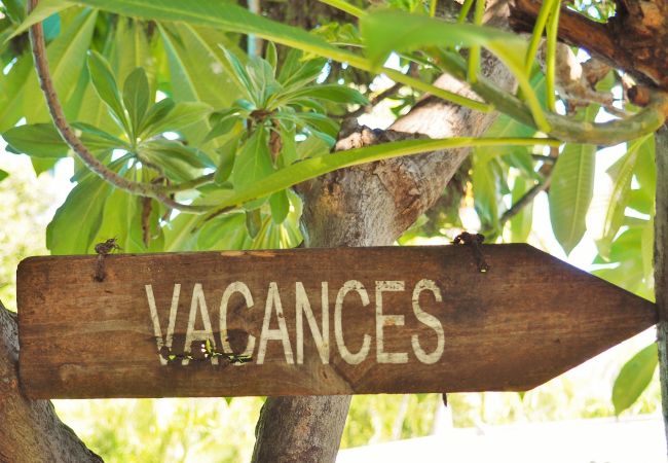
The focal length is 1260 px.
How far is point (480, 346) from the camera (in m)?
1.24
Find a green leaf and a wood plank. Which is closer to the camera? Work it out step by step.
Green leaf: pixel (345, 159), depth ≈ 111.0 cm
Wood plank: pixel (285, 352), depth ≈ 124.2 cm
Depths: 111.0 < 124.2
Closer: green leaf
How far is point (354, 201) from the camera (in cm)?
141.1
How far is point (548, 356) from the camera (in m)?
1.24
